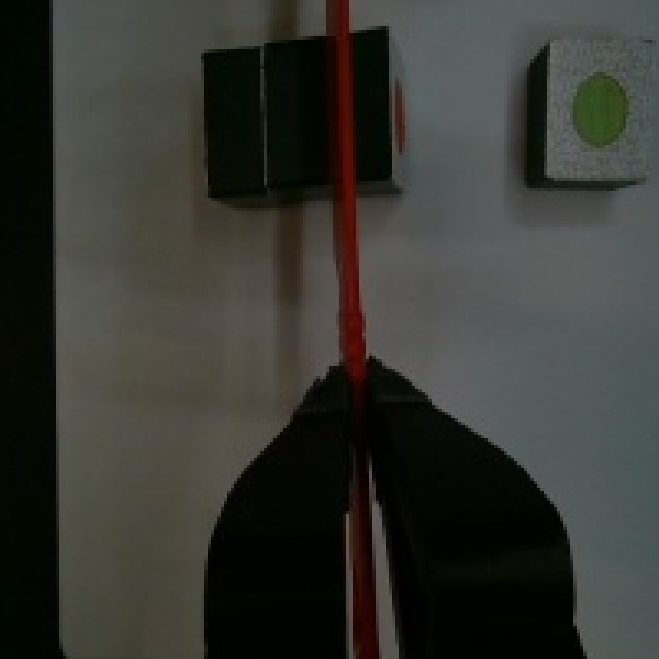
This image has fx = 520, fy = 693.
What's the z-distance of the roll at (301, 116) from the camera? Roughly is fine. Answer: roughly 6 in
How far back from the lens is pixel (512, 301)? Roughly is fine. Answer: roughly 8 in
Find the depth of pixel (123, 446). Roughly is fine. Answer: roughly 9 in
